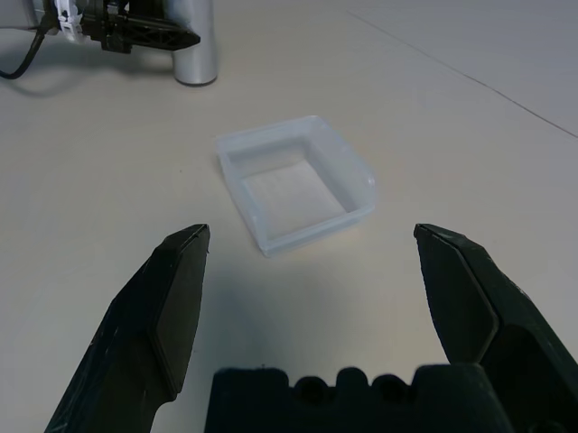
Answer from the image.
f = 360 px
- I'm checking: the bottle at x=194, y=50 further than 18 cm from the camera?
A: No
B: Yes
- B
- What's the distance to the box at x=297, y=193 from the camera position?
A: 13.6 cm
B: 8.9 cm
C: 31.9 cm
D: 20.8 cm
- C
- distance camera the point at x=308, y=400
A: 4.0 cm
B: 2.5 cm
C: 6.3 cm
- C
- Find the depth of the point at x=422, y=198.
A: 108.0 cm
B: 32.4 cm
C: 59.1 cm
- B
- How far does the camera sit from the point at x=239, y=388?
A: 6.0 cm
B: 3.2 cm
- A
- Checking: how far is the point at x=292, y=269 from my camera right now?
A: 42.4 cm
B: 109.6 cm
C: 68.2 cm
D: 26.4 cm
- D
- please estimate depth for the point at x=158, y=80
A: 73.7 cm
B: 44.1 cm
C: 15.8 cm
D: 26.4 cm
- B
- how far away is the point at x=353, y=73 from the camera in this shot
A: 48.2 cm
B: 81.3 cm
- A
